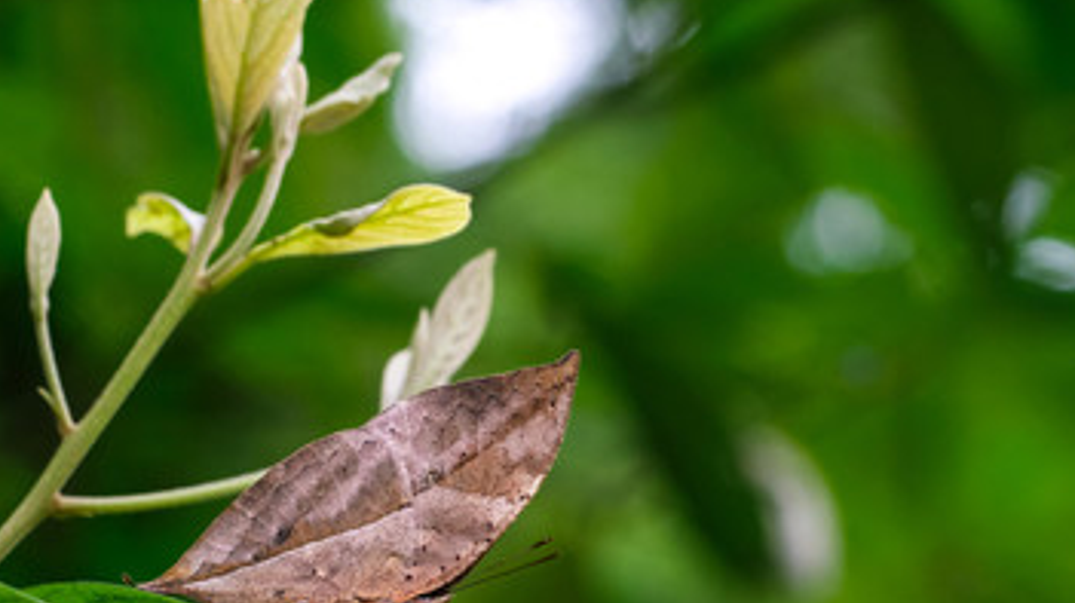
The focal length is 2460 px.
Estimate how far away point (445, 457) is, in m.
0.337
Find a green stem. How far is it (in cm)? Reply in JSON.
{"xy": [108, 393], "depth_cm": 31.6}
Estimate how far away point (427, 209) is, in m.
0.331
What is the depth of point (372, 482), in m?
0.334
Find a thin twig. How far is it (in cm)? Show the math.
Location: (154, 497)
Edge pixels: (56, 512), (261, 475)
Apparent size = √((261 − 56)² + (512 − 475)²) = 208 px
Real size ≈ 2.8 cm
Depth = focal length × real size ÷ apparent size = 2460 × 2.8 ÷ 208 = 33.1 cm
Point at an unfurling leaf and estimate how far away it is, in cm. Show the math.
Location: (375, 224)
Edge pixels: (246, 258), (467, 203)
Apparent size = √((467 − 246)² + (258 − 203)²) = 228 px
Real size ≈ 3.1 cm
Depth = focal length × real size ÷ apparent size = 2460 × 3.1 ÷ 228 = 33.4 cm
